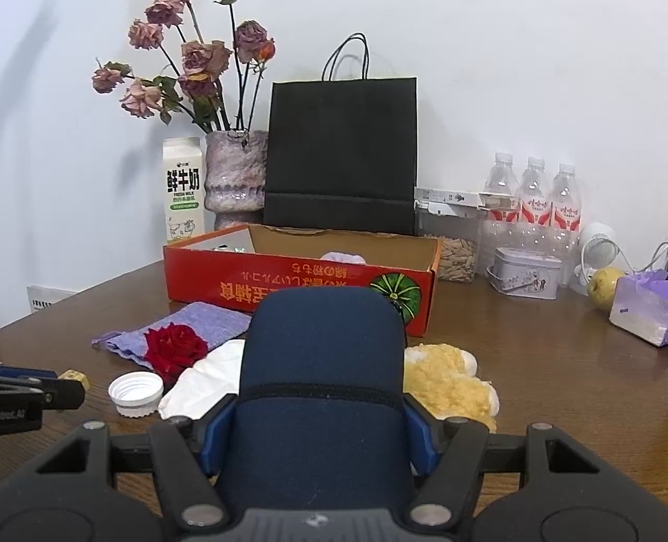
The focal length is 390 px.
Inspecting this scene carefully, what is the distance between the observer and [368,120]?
0.588 meters

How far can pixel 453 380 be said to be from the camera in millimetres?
182

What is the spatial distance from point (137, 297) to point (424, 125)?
567mm

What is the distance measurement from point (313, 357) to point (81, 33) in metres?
1.226

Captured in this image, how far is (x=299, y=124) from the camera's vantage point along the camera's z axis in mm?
625

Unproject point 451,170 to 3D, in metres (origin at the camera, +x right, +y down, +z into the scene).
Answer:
(0.217, -0.188, 0.682)

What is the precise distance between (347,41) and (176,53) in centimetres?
41.0

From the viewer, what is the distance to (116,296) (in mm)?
492

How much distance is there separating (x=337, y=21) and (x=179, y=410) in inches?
29.18

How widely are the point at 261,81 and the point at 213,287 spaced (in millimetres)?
498

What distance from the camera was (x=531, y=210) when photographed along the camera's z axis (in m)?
0.612

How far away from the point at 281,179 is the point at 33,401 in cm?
56.9

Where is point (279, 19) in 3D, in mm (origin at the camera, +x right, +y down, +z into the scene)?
(-106, -531, 684)

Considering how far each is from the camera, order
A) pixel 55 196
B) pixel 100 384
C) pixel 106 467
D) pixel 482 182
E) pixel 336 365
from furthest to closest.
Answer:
pixel 55 196 > pixel 482 182 > pixel 100 384 > pixel 336 365 > pixel 106 467

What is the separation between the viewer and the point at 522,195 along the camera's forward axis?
2.088ft

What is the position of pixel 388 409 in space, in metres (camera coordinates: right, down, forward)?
(0.018, 0.044, 0.118)

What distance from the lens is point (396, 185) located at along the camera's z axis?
596 millimetres

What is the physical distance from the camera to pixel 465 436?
84mm

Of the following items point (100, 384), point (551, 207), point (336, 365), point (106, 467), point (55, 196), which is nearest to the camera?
point (106, 467)

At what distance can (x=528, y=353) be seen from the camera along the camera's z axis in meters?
0.363

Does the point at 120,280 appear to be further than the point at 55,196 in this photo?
No

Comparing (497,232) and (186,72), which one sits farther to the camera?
(497,232)

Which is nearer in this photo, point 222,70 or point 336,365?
point 336,365
